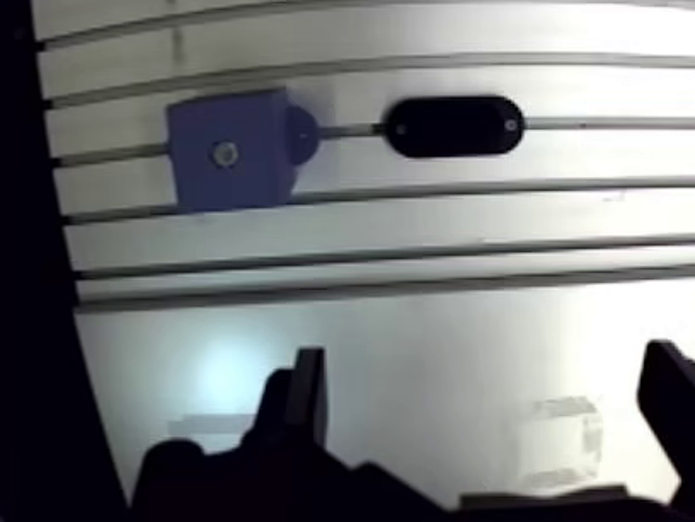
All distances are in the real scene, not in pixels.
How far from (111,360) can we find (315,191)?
233 mm

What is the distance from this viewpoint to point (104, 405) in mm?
560

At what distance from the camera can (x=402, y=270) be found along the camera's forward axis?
524 mm

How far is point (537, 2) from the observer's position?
1.482ft

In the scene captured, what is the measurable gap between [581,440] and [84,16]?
567mm

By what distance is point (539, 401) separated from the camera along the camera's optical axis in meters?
0.55

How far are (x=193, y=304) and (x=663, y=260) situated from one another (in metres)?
0.40

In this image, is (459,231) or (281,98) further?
(459,231)

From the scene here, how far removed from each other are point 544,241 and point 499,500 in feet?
0.84

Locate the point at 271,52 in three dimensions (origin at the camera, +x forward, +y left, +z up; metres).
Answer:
(0.473, 0.058, 0.157)

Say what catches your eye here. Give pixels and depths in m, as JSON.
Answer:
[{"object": "blue block", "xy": [225, 150], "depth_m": 0.428}, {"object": "slotted table", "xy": [505, 248], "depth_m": 0.519}]

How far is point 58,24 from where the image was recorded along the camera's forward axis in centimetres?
46.8

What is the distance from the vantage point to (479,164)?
1.623ft

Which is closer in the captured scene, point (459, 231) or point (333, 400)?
point (459, 231)

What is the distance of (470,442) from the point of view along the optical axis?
22.26 inches

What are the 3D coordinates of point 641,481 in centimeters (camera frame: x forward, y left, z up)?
(57.6, -29.1, -21.8)

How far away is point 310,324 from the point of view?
20.91 inches
